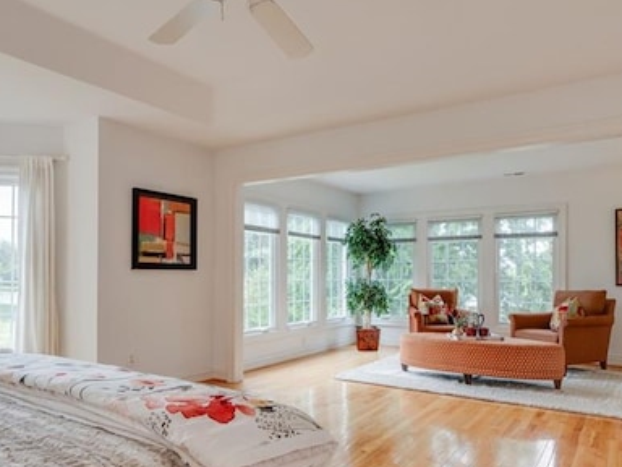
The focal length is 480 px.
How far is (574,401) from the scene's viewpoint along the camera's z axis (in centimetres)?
407

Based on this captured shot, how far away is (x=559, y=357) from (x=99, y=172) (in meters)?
4.39

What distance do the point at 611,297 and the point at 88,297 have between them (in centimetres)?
597

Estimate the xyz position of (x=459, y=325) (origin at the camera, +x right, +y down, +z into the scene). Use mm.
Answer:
(1583, 985, 5078)

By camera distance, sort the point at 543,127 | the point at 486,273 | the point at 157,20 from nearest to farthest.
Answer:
1. the point at 157,20
2. the point at 543,127
3. the point at 486,273

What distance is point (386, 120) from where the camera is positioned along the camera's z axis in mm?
4142

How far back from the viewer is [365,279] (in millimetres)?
7565

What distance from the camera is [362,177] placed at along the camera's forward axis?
674cm

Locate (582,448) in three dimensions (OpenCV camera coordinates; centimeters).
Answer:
(175, 139, 302)

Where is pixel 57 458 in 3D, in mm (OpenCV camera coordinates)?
(-671, 594, 1231)

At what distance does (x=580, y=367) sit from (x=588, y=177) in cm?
241

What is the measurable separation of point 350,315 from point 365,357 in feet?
4.48

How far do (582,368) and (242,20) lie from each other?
5.25 m

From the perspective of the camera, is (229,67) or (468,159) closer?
(229,67)

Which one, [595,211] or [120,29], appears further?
[595,211]

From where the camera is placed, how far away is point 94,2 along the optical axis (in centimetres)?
274

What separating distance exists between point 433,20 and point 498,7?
351 millimetres

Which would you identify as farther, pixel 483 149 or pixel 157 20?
pixel 483 149

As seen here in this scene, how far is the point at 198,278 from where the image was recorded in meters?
4.83

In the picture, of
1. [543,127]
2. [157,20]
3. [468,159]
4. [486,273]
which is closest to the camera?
[157,20]

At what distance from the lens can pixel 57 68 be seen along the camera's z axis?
3.03 m

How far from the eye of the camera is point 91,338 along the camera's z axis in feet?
12.7

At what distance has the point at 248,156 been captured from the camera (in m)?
4.86
